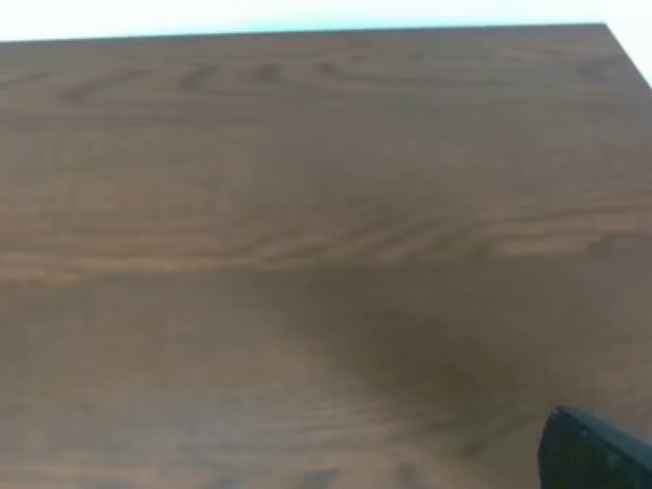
| depth order the point at 185,61 vs the point at 353,279 - farther | point at 185,61 |
| real distance the point at 353,279 to the point at 584,397 (centimeters) | 20.9 |
| viewer distance to the point at 584,397 (centimeters) | 52.2 |
